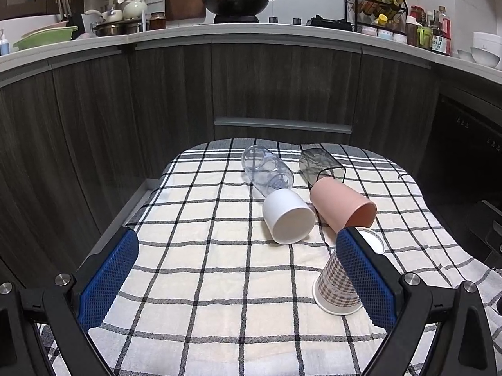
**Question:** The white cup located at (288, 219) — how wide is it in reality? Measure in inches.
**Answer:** 2.4

